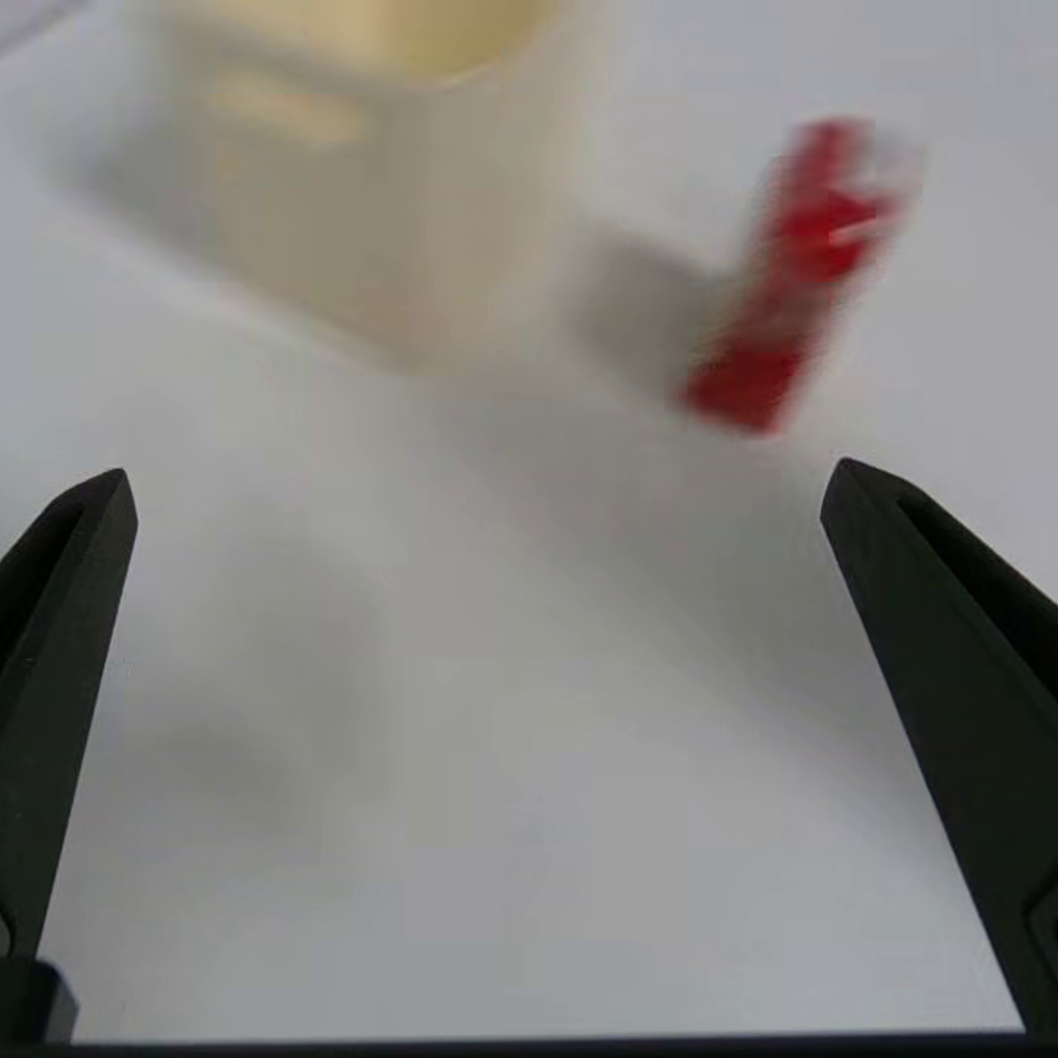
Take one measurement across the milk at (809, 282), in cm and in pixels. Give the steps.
True size ≈ 2.8 cm
Opposite edges: (750, 253), (844, 300)
Size in the image = √((844 − 750)² + (300 − 253)²) = 105 px
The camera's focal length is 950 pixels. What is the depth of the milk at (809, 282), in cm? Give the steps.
Depth = focal length × true size ÷ size in the image = 950 × 2.8 ÷ 105 = 25.3 cm
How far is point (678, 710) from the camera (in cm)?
27.7
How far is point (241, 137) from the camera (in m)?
0.264
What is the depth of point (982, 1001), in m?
0.242
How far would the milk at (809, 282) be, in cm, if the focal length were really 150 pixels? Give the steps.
Depth = focal length × true size ÷ size in the image = 150 × 2.8 ÷ 105 = 4.0 cm
